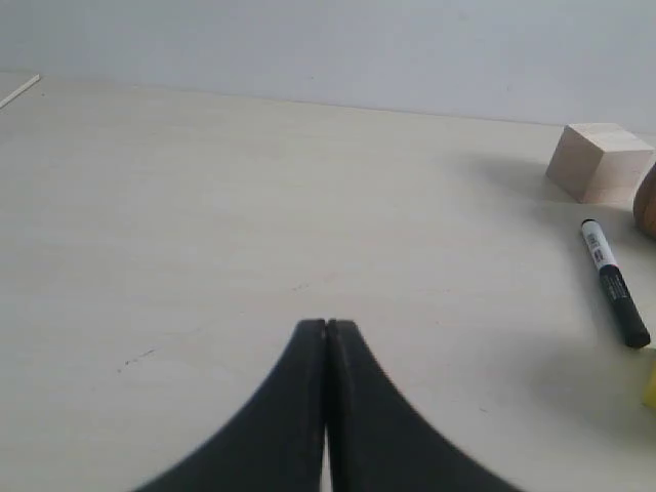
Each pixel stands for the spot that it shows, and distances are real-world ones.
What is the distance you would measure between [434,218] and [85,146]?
35.5 cm

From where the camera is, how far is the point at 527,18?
0.59 meters

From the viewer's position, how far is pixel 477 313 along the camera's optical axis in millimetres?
370

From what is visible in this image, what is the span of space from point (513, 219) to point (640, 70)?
1.049 ft

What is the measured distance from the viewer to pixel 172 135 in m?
0.55

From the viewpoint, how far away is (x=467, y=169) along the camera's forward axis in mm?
549

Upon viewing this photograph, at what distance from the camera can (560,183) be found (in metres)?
0.54

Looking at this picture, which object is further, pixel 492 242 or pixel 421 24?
pixel 421 24

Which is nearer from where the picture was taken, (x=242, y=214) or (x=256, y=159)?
(x=242, y=214)

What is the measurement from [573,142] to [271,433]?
527 mm

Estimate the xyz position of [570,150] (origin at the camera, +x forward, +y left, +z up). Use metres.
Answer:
(0.520, -0.250, 0.075)

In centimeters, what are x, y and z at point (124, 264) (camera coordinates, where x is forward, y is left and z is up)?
(37.9, 15.1, -3.1)

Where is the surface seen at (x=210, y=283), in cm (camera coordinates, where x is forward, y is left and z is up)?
(37.1, 8.5, -4.4)

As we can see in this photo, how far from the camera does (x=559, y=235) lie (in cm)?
46.1

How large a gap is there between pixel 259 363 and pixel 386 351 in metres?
0.08

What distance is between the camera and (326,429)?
10.2 cm

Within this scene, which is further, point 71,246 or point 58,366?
point 71,246

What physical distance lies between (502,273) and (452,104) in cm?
31.7

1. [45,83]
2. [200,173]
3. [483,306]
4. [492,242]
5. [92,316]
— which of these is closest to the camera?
[92,316]

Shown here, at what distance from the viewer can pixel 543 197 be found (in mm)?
516

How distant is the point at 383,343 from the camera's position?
33.8 cm

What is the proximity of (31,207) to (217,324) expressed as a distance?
0.21 metres

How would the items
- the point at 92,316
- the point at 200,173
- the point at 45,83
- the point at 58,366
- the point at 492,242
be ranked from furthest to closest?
the point at 45,83 → the point at 200,173 → the point at 492,242 → the point at 92,316 → the point at 58,366
